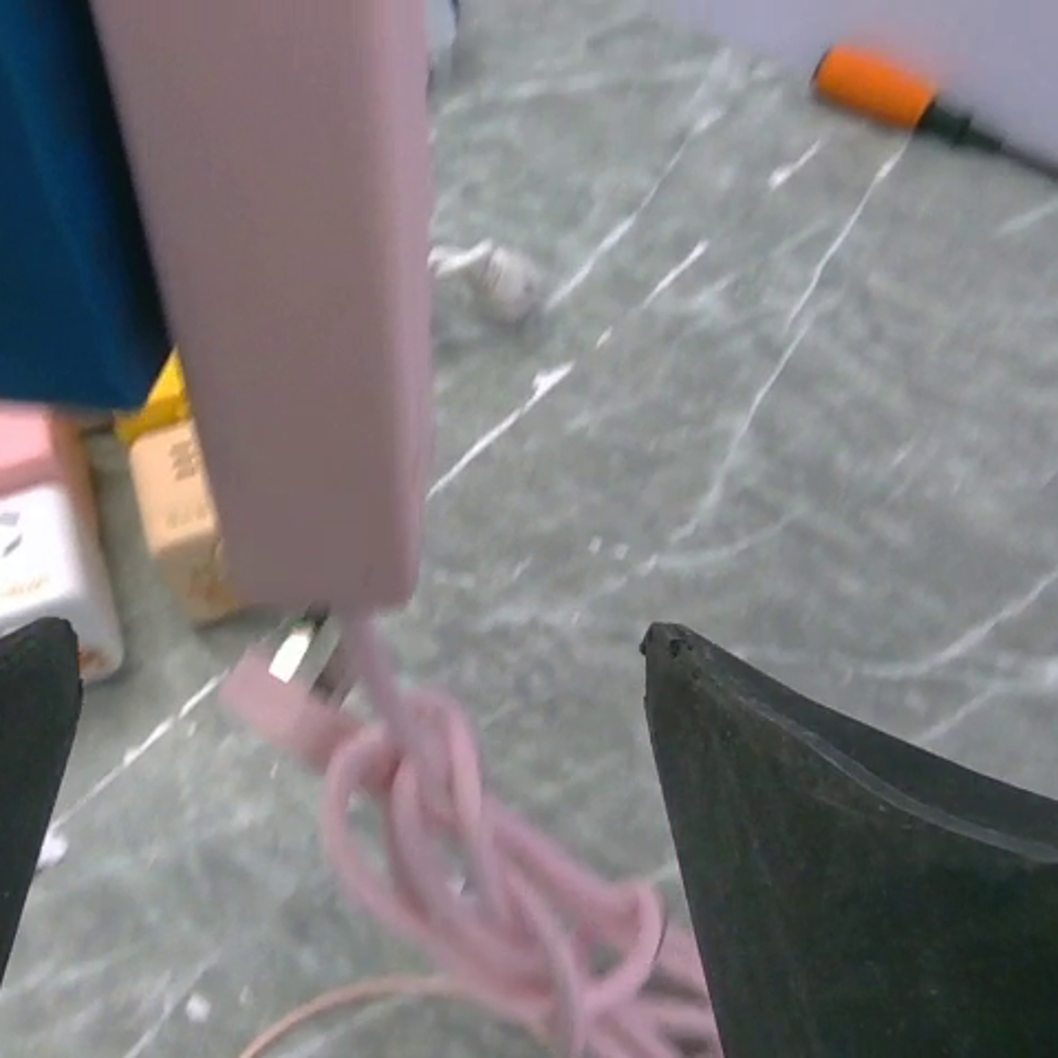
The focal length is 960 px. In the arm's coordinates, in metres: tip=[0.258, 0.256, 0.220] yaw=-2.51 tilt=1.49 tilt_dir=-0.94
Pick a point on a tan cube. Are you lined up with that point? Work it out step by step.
Tan cube: pixel (166, 452)
Going straight down, the gripper lands at: (357, 644)
Error right in the image ≈ -0.090 m
Error up in the image ≈ 0.162 m
Image right, in the arm's axes = (cos(yaw), sin(yaw)) = (cos(-2.51), sin(-2.51)) = (-0.807, -0.590)
Image up, in the arm's axes = (-sin(yaw), cos(yaw)) = (0.590, -0.807)
Move = error right × image right + error up × image up = -0.090 × (-0.807, -0.590) + 0.162 × (0.590, -0.807) = (0.168, -0.078) m
New position = tip + move = (0.258, 0.256) + (0.168, -0.078) = (0.426, 0.178) m
Distance to move = √(0.168² + (-0.078)²) = 0.185 m
Lined up (within 0.02 m)? 0.185 ≥ 0.02, so no
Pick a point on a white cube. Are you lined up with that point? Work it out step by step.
White cube: pixel (9, 552)
Going straight down, the gripper lands at: (357, 644)
Error right in the image ≈ -0.141 m
Error up in the image ≈ 0.119 m
Image right, in the arm's axes = (cos(yaw), sin(yaw)) = (cos(-2.51), sin(-2.51)) = (-0.807, -0.590)
Image up, in the arm's axes = (-sin(yaw), cos(yaw)) = (0.590, -0.807)
Move = error right × image right + error up × image up = -0.141 × (-0.807, -0.590) + 0.119 × (0.590, -0.807) = (0.184, -0.013) m
New position = tip + move = (0.258, 0.256) + (0.184, -0.013) = (0.442, 0.243) m
Distance to move = √(0.184² + (-0.013)²) = 0.184 m
Lined up (within 0.02 m)? 0.184 ≥ 0.02, so no
